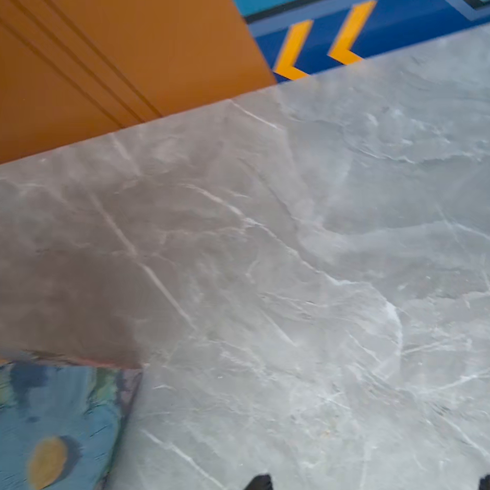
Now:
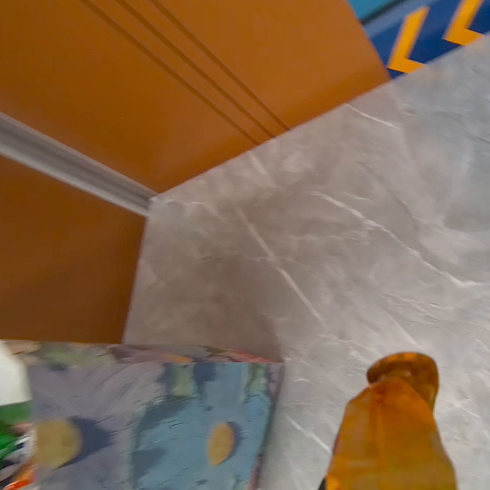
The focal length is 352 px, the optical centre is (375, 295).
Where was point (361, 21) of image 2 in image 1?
[246, 21]
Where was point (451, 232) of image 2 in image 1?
[328, 234]
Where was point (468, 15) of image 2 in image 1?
[350, 38]
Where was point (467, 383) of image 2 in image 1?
[339, 376]
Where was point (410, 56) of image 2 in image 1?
[295, 64]
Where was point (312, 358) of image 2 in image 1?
[177, 361]
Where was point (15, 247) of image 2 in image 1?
out of view
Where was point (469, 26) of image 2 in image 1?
[351, 48]
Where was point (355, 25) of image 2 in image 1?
[238, 21]
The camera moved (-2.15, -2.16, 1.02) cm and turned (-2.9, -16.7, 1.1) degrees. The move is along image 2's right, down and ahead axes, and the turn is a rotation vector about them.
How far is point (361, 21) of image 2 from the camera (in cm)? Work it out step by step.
In image 1: (246, 21)
Lens distortion: small, but non-square pixels can throw off triangulation
Depth: about 45.0 cm
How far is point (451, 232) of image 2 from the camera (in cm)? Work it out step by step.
In image 1: (328, 234)
Lens distortion: small
Without the rotation = (328, 234) rotated by (2.9, 16.7, -1.1) degrees = (430, 215)
Shift in x = 430 - 451 = -21 px
Pixels from centre = 430 - 375 = 55 px
Depth = (focal length * move right - pixels from centre * move ahead) / shift = (352 * (-2.15) - 55 * 1.02) / (-21) = (-756.8 - 56.1) / (-21) = -812.9 / (-21) = 38.7 cm
